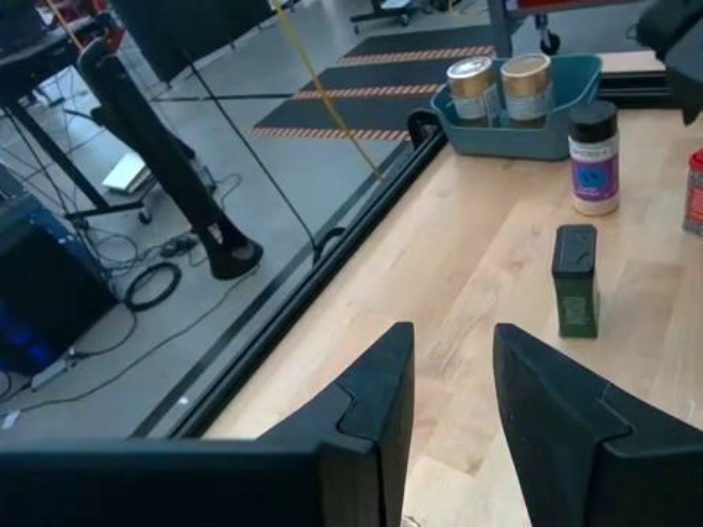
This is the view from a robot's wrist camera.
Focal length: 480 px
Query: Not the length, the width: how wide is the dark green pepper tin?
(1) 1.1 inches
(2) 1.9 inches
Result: (1)
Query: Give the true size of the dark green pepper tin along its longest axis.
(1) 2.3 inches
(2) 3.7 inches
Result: (2)
